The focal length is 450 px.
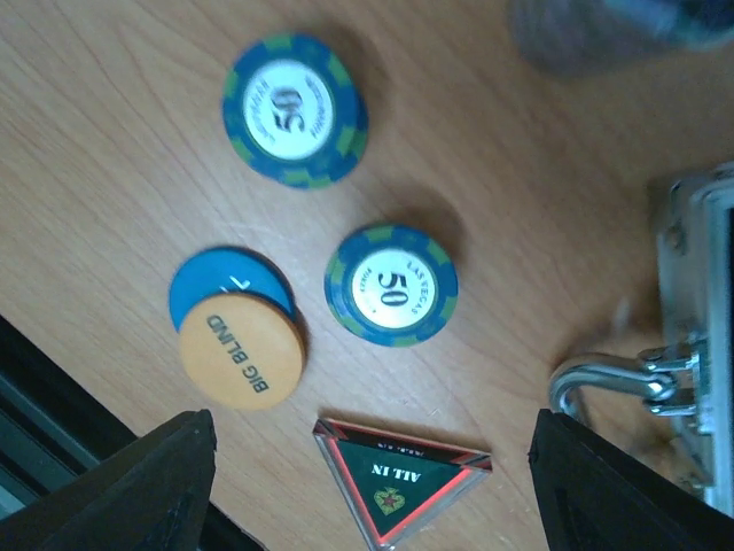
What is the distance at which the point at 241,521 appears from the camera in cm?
20.7

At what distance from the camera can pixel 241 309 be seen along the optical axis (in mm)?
161

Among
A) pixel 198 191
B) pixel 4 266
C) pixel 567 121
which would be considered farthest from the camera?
pixel 4 266

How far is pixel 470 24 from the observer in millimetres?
128

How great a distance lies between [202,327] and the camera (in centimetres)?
16.5

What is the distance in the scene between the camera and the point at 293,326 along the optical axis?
163 mm

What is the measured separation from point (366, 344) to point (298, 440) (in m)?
0.055

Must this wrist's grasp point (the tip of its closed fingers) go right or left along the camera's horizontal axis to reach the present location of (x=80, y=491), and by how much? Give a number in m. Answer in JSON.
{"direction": "left", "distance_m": 0.039}

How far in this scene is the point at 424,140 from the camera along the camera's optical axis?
0.140 m

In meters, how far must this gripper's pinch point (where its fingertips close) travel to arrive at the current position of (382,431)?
0.089

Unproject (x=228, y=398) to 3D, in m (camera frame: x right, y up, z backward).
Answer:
(-0.054, -0.048, -0.175)

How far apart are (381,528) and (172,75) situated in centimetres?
19.2

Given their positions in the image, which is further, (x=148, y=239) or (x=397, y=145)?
(x=148, y=239)

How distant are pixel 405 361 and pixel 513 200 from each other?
6.9cm

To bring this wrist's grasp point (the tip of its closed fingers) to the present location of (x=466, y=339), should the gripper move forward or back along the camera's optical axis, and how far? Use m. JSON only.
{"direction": "forward", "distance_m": 0.065}

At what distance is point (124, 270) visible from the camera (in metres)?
0.171

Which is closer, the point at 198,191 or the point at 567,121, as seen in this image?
the point at 567,121

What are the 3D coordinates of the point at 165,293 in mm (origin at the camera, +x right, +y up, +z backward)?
(-77, -7, -172)

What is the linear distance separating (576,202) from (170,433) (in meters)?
0.128

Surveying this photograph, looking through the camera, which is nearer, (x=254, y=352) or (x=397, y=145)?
(x=397, y=145)

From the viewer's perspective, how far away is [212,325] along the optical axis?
165 millimetres

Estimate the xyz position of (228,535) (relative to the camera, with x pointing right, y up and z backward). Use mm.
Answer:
(-66, -124, -212)

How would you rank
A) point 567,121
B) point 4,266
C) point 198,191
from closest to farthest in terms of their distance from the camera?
point 567,121
point 198,191
point 4,266

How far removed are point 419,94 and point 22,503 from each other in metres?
0.271

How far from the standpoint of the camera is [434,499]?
181 millimetres

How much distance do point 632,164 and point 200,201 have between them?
0.141 meters

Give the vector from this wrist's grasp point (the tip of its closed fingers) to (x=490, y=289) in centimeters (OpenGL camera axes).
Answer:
(4.1, 2.9, -5.8)
